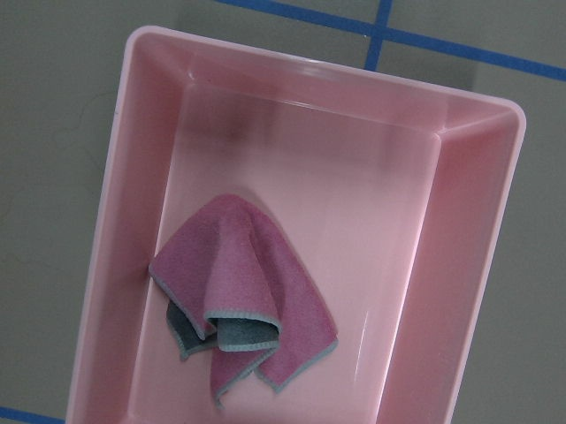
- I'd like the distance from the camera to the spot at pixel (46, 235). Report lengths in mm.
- About 355 mm
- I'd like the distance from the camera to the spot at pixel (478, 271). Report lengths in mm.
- About 258 mm
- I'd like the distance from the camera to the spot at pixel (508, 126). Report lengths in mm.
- About 256 mm
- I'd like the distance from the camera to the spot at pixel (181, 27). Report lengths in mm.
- About 339 mm
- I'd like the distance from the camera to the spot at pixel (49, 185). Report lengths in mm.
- About 351 mm
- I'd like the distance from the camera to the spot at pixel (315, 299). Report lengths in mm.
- About 347 mm
